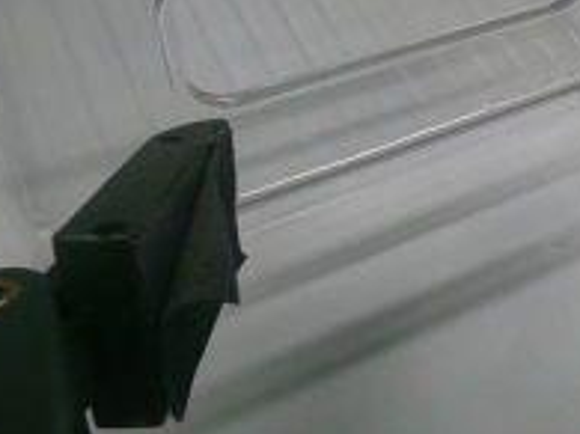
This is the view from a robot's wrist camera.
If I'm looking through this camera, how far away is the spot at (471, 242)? 145 millimetres
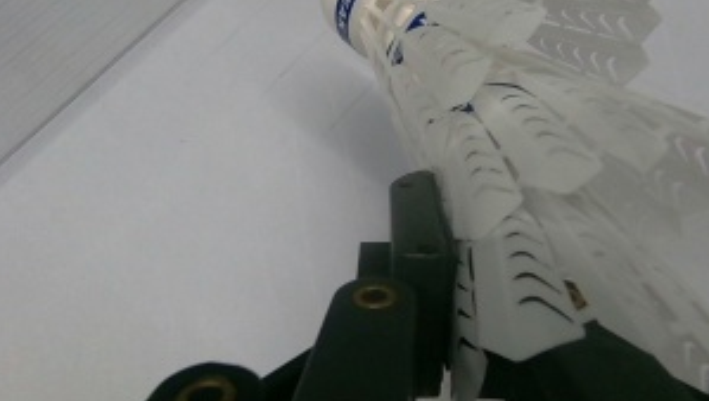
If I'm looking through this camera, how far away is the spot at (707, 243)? 128 millimetres
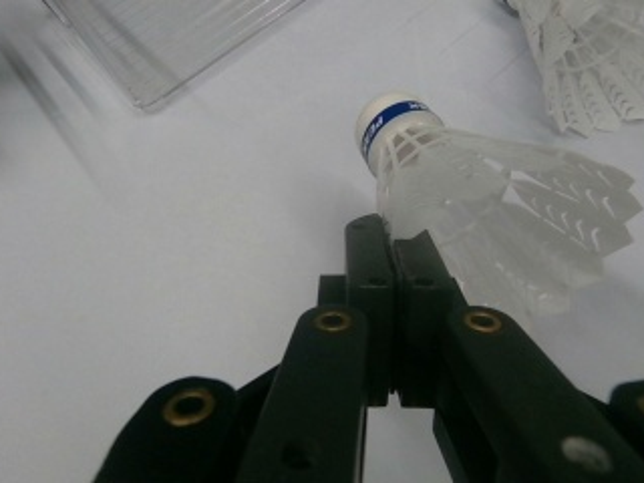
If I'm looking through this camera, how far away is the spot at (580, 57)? 192 millimetres
